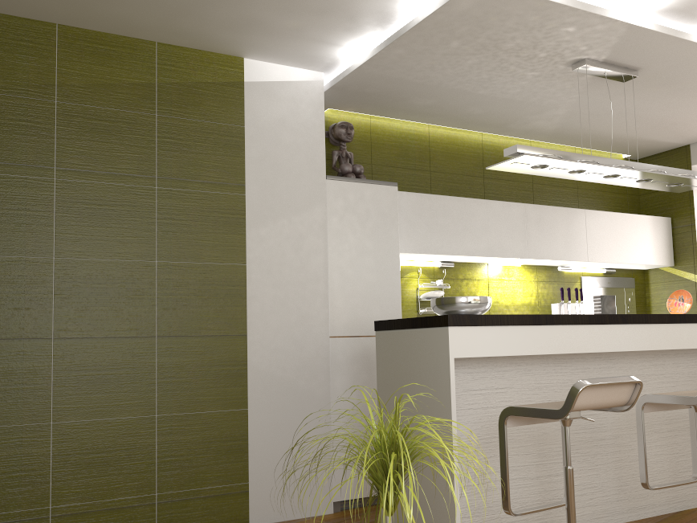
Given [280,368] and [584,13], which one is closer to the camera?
[584,13]

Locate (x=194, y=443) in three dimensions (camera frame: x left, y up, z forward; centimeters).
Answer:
(85, -100, 393)

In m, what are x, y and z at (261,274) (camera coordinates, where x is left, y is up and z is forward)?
(0.52, -0.08, 4.23)

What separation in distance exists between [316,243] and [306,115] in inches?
31.8

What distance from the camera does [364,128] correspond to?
17.2 feet

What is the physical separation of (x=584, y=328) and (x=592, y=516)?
1.04 m

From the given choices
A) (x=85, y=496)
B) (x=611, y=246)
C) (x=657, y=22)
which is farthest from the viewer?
(x=611, y=246)

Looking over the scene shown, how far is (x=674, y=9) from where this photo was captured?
3812 mm

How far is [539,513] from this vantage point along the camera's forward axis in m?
3.57

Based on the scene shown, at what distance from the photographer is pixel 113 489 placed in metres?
3.70

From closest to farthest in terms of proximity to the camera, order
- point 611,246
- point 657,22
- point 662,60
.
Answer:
point 657,22 → point 662,60 → point 611,246

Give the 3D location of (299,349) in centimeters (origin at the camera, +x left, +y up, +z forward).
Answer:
(29, -53, 429)

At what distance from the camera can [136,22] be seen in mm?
3860

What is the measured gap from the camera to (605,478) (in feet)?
12.5

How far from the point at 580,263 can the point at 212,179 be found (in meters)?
3.18

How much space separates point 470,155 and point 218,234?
7.95 ft

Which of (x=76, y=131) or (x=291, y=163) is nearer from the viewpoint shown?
(x=76, y=131)

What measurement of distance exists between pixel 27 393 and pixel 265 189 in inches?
67.6

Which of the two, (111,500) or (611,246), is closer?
(111,500)

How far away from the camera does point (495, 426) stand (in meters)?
3.50

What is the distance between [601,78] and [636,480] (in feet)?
8.12

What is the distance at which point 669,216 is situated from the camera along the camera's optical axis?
6.30 m

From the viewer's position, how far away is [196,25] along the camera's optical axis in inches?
154
